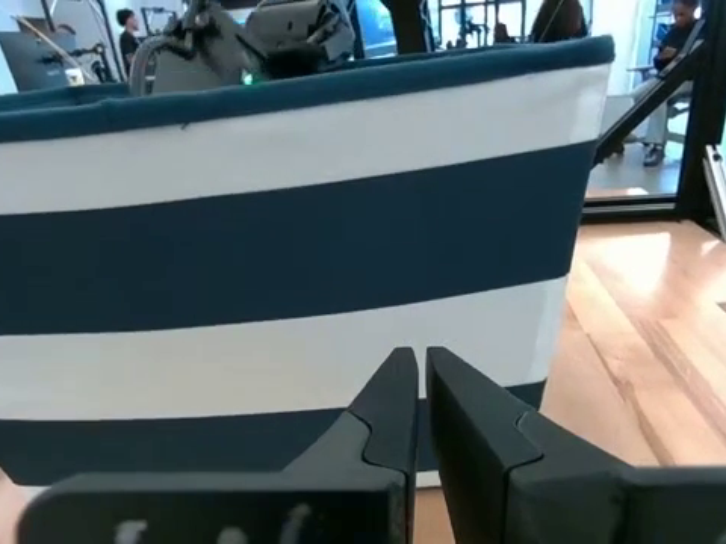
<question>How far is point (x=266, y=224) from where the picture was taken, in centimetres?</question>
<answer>roughly 20.1 cm</answer>
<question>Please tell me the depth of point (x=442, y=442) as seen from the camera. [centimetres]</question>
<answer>roughly 8.7 cm</answer>
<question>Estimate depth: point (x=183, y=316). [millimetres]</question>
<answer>roughly 226 mm</answer>
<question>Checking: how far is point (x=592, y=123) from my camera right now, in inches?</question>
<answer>roughly 7.7 in</answer>
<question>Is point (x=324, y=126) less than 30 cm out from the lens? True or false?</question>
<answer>true</answer>
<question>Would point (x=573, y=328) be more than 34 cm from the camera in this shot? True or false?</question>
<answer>true</answer>
